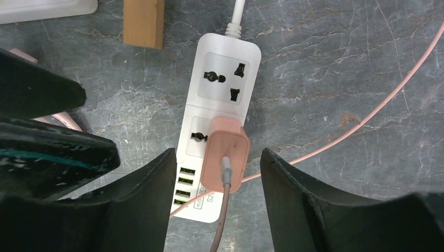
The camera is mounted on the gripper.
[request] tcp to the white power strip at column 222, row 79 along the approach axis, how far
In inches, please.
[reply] Approximately 2.2 inches.
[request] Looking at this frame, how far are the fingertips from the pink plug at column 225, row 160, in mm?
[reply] That's about 13 millimetres.
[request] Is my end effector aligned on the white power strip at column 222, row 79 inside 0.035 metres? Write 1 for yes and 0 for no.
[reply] 1
